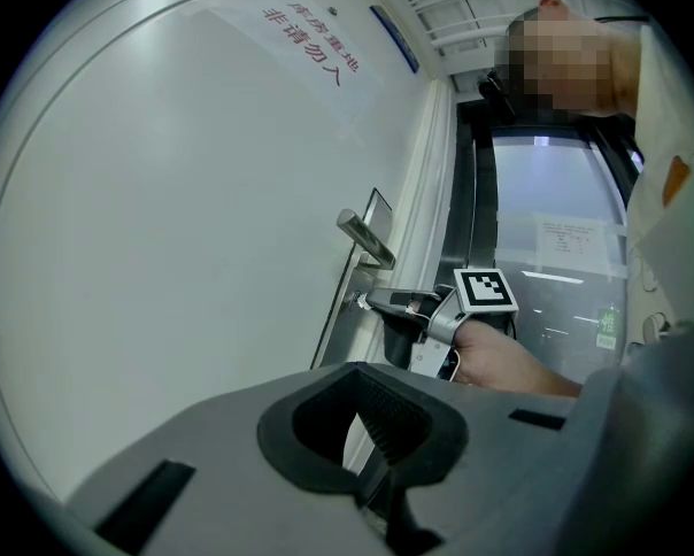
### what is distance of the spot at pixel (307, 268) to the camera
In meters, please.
~0.225 meters

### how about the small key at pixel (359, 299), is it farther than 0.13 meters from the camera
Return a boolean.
True

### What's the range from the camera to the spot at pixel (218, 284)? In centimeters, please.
~15.2 centimeters

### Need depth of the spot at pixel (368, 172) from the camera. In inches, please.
~10.9 inches

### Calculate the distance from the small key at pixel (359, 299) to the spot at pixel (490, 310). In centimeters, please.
~18.8 centimeters

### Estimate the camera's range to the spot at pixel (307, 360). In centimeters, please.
~24.5 centimeters

